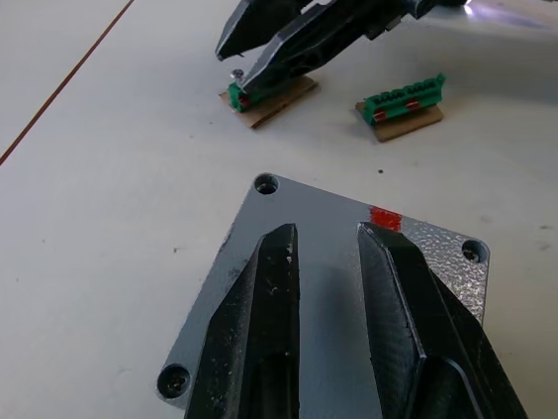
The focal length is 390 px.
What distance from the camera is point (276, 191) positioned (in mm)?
126

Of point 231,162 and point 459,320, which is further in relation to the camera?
point 231,162

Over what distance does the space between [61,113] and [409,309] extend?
216 mm

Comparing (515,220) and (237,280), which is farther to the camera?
(515,220)

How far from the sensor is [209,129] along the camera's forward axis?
211 mm

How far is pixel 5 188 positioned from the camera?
0.188 m

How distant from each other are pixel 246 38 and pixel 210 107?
4.3 centimetres

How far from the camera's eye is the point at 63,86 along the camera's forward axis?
225 mm

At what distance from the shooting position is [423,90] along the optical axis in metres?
0.206

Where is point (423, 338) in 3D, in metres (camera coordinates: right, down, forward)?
(0.023, 0.020, 0.061)

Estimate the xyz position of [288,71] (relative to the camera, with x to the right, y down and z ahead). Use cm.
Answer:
(0.5, -7.0, 19.8)

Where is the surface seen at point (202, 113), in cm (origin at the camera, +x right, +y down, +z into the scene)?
(-4.2, -5.3, 21.6)

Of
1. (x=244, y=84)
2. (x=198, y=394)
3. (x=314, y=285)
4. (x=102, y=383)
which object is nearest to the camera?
(x=198, y=394)

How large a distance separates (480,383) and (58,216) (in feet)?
0.595

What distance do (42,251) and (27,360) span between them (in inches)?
1.80

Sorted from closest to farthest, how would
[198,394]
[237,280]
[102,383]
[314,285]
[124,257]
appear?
[198,394] < [237,280] < [314,285] < [102,383] < [124,257]

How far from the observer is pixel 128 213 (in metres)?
0.182

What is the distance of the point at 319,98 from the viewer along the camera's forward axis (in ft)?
0.738

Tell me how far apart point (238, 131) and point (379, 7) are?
0.092 m

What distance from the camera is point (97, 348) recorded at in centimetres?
15.1

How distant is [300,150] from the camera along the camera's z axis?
20.5 centimetres
